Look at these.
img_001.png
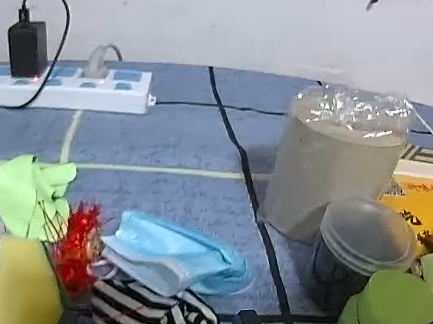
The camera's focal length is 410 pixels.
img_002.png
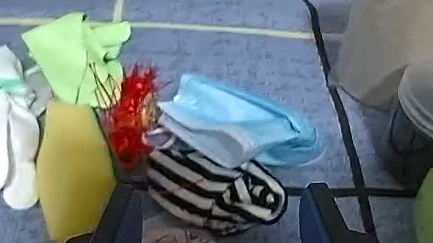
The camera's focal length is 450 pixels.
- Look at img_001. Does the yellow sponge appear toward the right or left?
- Left
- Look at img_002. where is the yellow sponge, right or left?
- Left
